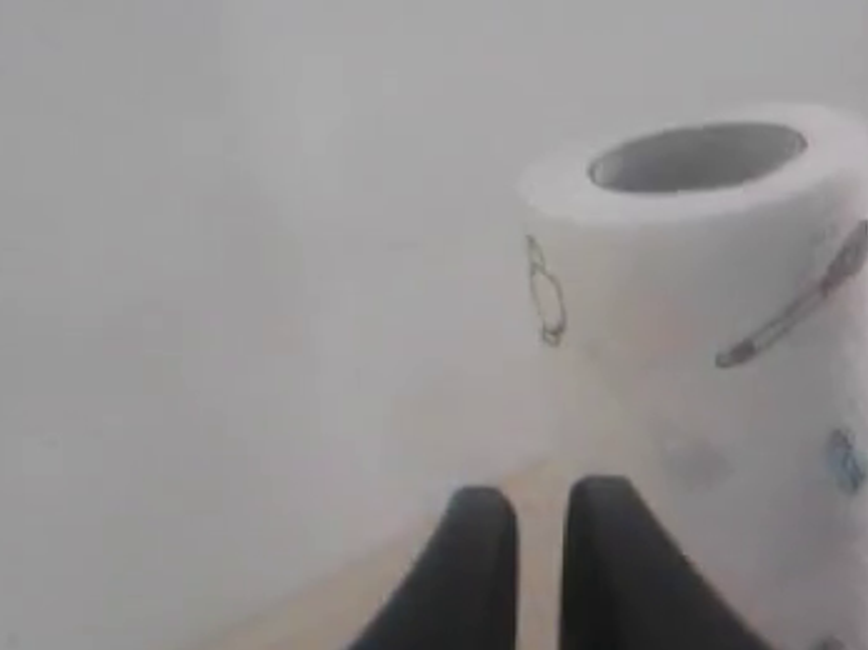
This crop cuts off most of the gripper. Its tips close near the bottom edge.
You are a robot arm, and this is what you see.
Along the gripper's forward direction, how far do the fingertips have left to the roll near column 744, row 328, in inches? Just the number. -> 4.8
Which way should the end effector shift to line up with the roll, left or right? -> right
